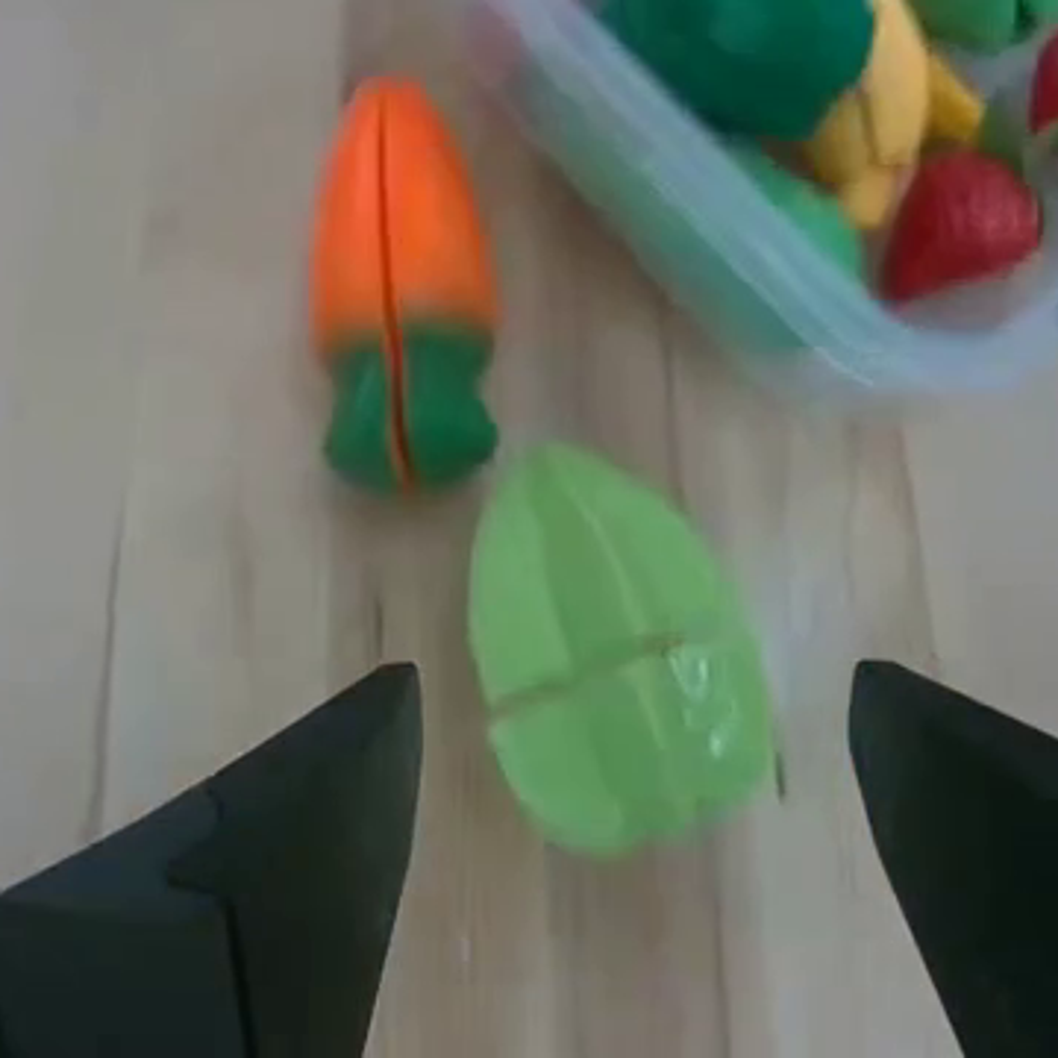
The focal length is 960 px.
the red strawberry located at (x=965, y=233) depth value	20.9 centimetres
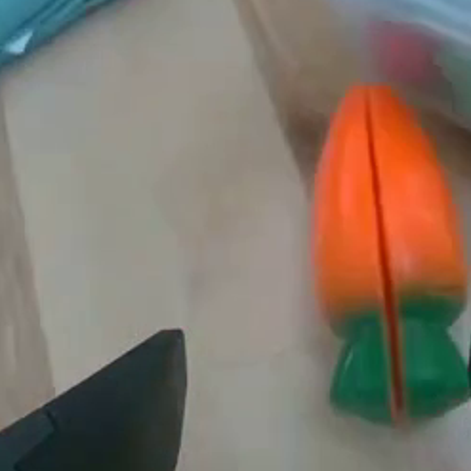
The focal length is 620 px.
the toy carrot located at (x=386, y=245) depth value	14.5 centimetres
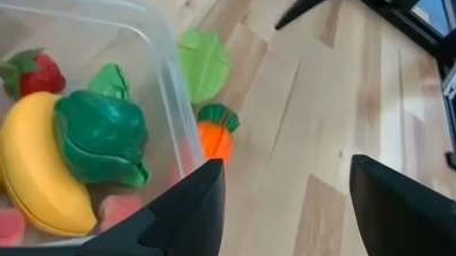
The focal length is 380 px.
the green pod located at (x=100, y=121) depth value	20.6 centimetres
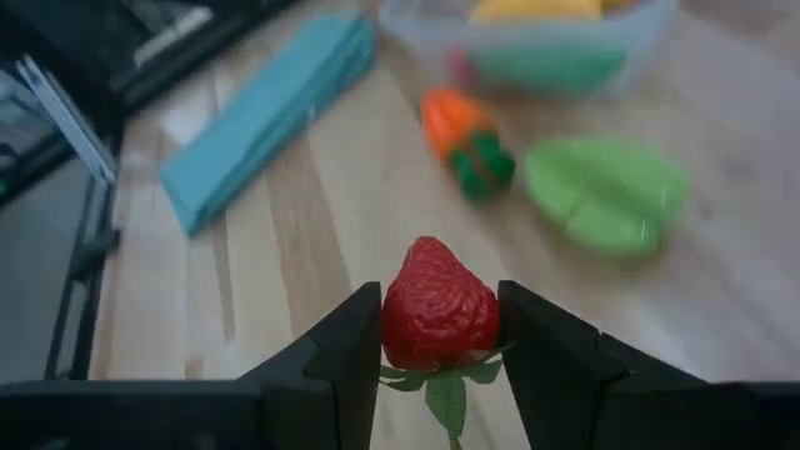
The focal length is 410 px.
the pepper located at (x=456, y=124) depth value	23.5 centimetres
